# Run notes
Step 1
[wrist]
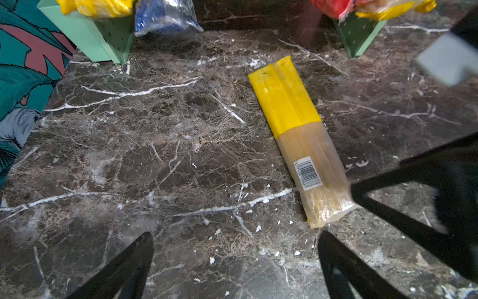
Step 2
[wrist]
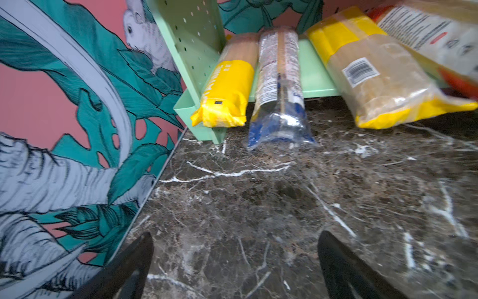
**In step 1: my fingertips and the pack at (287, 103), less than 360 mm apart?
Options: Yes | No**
Yes

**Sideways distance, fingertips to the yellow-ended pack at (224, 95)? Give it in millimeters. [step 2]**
9 mm to the left.

